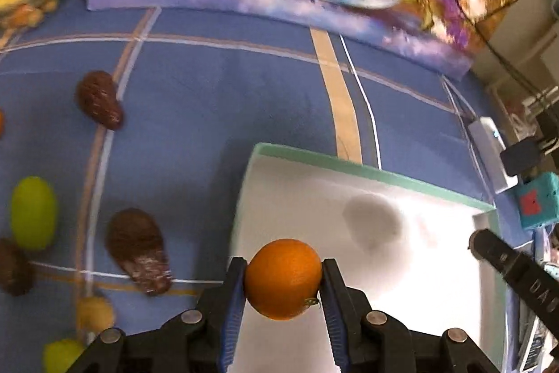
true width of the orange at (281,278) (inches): 1.1
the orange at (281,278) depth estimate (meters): 0.096
